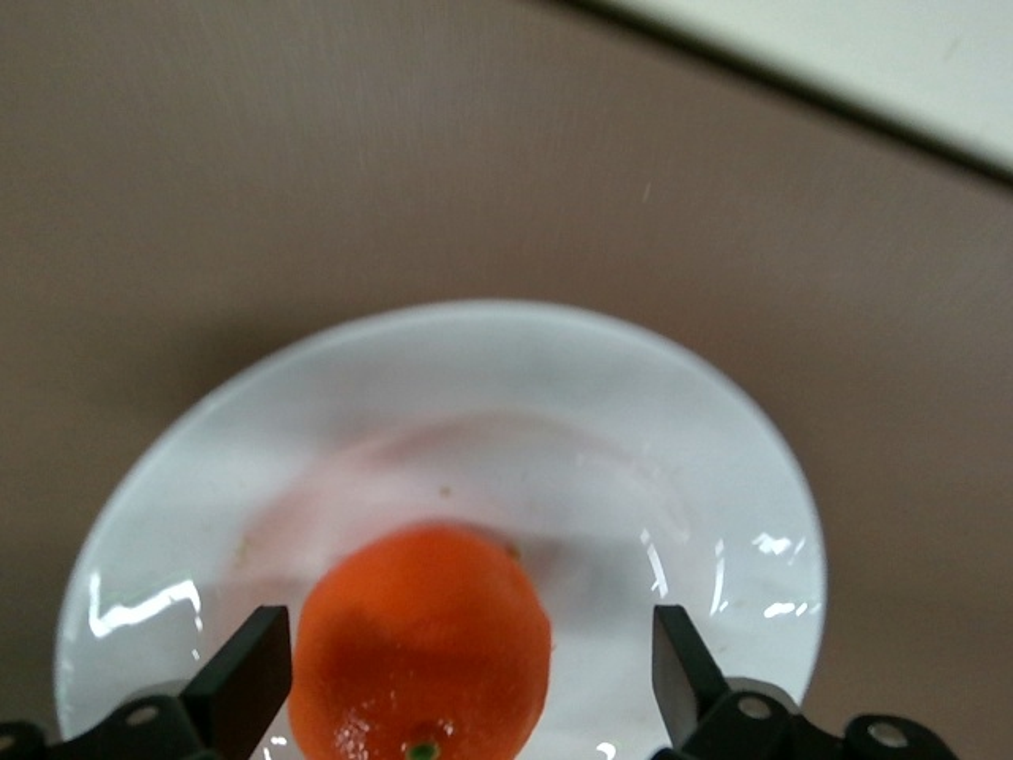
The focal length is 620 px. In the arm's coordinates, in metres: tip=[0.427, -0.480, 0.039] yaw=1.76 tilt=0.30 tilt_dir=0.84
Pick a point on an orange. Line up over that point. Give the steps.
Orange: at (423, 642)
Spot straight below the gripper: (473, 618)
Offset right in the image ≈ -0.013 m
Offset up in the image ≈ 0.000 m
Image right, in the arm's axes = (cos(yaw), sin(yaw)) = (cos(1.76), sin(1.76)) = (-0.188, 0.982)
Image up, in the arm's axes = (-sin(yaw), cos(yaw)) = (-0.982, -0.188)
Move = offset right · image right + offset up · image up = -0.013 · (-0.188, 0.982) + 0.000 · (-0.982, -0.188) = (0.002, -0.013) m
Goal = tip + move = (0.427, -0.480) + (0.002, -0.013) = (0.429, -0.493) m
Distance to move = √(0.002² + (-0.013)²) = 0.013 m
Lined up already (within 0.02 m)? 0.013 < 0.02, so yes
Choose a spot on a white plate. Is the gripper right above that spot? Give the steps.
White plate: at (561, 428)
Spot straight below the gripper: (473, 618)
Offset right in the image ≈ 0.034 m
Offset up in the image ≈ 0.037 m
Image right, in the arm's axes = (cos(yaw), sin(yaw)) = (cos(1.76), sin(1.76)) = (-0.188, 0.982)
Image up, in the arm's axes = (-sin(yaw), cos(yaw)) = (-0.982, -0.188)
Move = offset right · image right + offset up · image up = 0.034 · (-0.188, 0.982) + 0.037 · (-0.982, -0.188) = (-0.043, 0.026) m
Goal = tip + move = (0.427, -0.480) + (-0.043, 0.026) = (0.384, -0.454) m
Distance to move = √((-0.043)² + 0.026²) = 0.050 m
Lined up (within 0.02 m)? 0.050 ≥ 0.02, so no
